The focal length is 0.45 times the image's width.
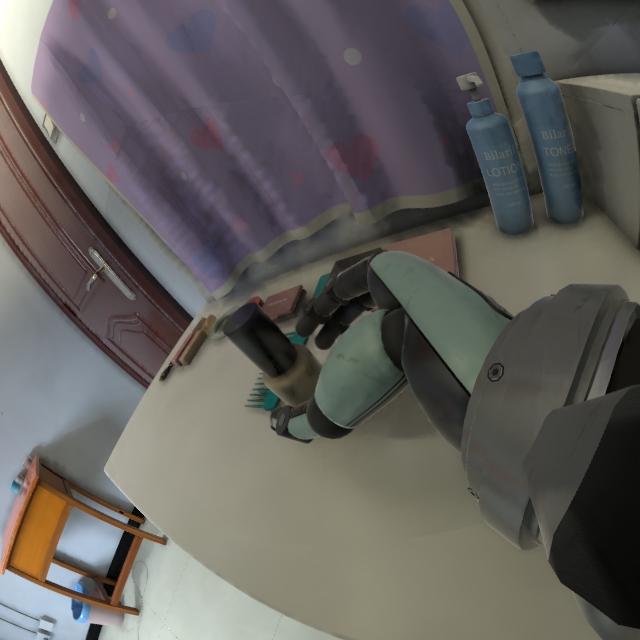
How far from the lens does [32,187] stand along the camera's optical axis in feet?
1.73

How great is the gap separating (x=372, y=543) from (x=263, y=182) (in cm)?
38.1

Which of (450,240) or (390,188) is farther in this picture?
(390,188)

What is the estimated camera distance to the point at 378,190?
0.29 metres

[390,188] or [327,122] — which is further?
[390,188]

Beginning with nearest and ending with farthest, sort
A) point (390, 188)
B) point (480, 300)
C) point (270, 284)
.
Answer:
point (480, 300) → point (390, 188) → point (270, 284)

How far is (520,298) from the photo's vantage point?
18.4 cm

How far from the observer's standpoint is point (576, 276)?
16.1 centimetres

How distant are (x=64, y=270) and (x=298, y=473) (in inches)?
48.90

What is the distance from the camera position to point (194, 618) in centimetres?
64.2

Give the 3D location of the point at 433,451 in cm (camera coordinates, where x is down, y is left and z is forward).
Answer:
(7.8, -6.7, 14.9)

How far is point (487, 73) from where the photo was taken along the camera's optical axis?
0.581 ft

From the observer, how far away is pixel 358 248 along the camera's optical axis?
38.9 cm

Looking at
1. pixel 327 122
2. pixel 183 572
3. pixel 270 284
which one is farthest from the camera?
pixel 183 572

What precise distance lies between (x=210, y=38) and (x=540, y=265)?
437 mm

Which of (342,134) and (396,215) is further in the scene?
(396,215)

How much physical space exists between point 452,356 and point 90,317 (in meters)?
1.51

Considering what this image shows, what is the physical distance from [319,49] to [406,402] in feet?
1.08

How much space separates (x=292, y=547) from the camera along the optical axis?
5.66 inches

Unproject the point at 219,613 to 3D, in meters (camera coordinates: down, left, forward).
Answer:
(1.152, 0.394, 0.645)

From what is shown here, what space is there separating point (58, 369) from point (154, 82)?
5.167 ft

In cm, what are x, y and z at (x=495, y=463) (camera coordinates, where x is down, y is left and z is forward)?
(2.5, -3.1, 3.9)

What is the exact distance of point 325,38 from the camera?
0.18 m
